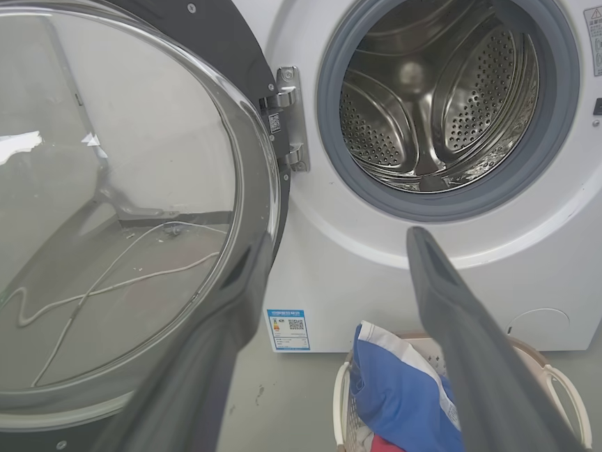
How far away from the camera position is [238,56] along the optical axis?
355 millimetres

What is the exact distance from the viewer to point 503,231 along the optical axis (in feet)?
1.615

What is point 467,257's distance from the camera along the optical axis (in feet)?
1.711

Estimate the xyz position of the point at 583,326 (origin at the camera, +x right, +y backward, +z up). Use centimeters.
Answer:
(50.2, -54.2, -18.3)

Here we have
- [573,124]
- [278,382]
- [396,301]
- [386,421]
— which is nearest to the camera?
[573,124]

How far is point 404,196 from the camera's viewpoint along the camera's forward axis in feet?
1.691

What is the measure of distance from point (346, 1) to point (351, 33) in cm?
3.5

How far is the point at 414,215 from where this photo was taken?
20.01 inches

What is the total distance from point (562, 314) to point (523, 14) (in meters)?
0.485

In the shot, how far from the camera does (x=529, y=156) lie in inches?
17.13

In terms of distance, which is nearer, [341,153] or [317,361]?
[341,153]

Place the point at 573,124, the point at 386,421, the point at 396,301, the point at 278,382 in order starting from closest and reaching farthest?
the point at 573,124 < the point at 386,421 < the point at 396,301 < the point at 278,382

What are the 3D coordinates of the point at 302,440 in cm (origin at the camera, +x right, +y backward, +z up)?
(0.2, -57.4, -35.3)

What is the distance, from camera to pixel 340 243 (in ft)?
1.770

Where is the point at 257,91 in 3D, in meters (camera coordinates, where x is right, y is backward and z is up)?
(-0.048, -0.388, 0.149)

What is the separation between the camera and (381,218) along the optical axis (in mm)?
524

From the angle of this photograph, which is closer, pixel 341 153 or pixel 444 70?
pixel 341 153

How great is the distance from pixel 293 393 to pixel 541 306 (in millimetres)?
470

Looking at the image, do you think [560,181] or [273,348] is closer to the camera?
[560,181]

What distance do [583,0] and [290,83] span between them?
0.362m

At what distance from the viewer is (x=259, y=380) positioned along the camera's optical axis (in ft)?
2.262

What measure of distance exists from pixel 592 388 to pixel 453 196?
1.456 feet

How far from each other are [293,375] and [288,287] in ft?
0.660
